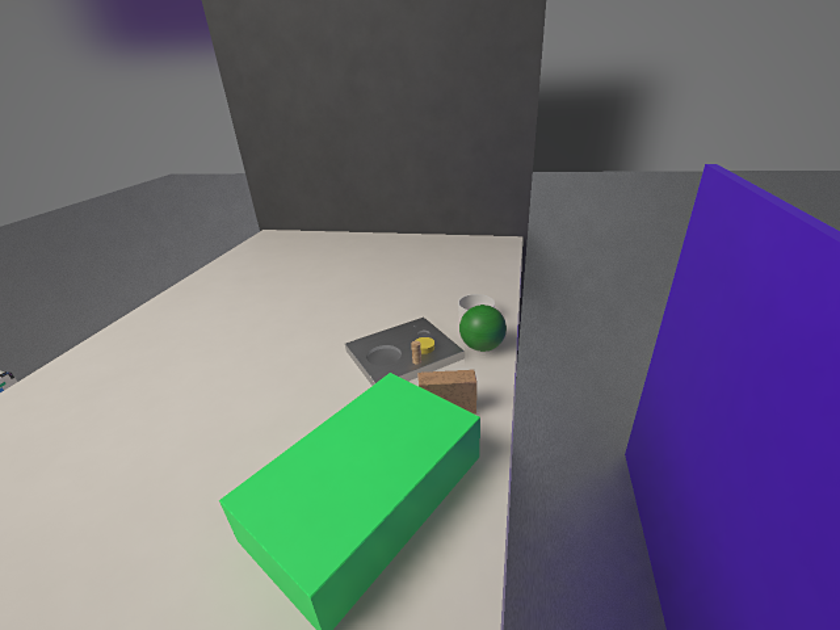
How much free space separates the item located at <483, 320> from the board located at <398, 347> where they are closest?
0.9 centimeters
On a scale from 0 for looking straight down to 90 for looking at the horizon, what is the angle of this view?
60 degrees
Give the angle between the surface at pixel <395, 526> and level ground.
90 degrees
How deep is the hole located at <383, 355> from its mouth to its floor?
0.6 centimeters
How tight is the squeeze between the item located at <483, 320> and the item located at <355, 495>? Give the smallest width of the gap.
14.1 centimeters
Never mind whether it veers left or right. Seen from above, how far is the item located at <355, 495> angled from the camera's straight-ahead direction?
41 degrees
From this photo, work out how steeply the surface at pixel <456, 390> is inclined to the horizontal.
89 degrees
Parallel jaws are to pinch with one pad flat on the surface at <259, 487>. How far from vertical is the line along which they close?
0 degrees
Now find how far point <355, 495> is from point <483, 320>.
29.9 centimeters
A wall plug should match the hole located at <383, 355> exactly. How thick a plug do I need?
4.9 centimeters
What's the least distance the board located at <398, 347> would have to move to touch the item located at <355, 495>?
3.9 centimeters
